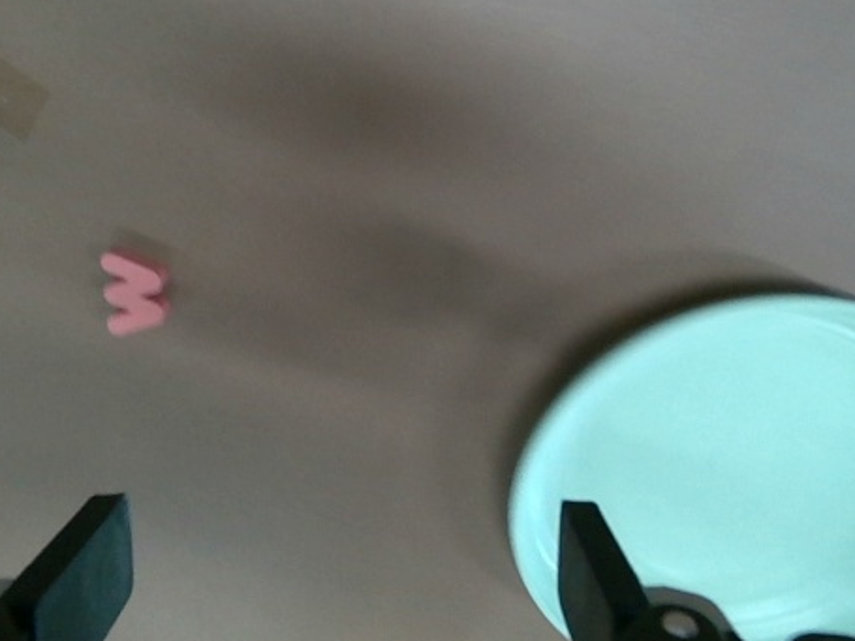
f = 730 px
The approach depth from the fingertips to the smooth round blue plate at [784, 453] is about 0.14 m.
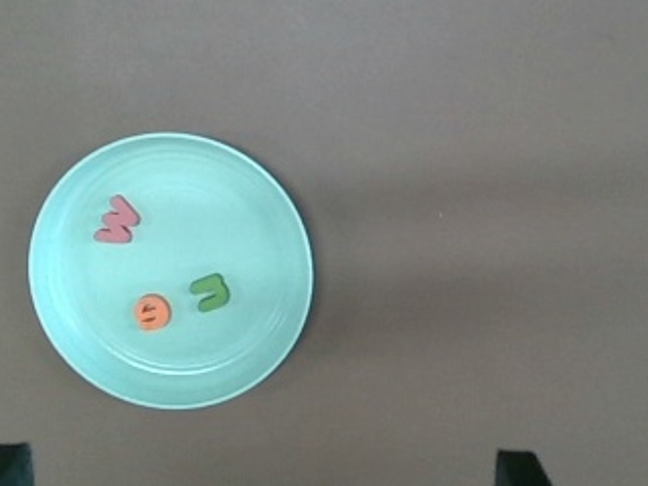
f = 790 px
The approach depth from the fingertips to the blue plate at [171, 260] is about 0.40 m.
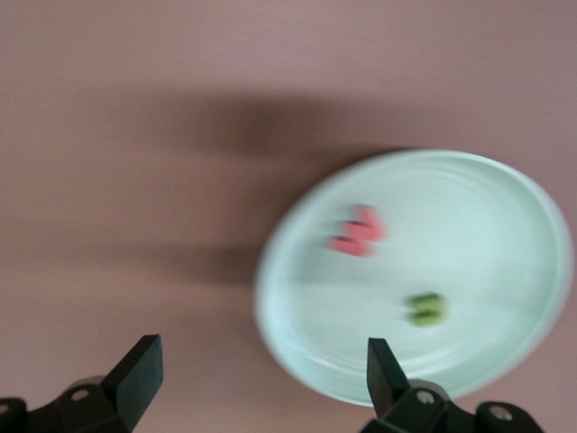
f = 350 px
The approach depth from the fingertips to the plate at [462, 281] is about 0.08 m.
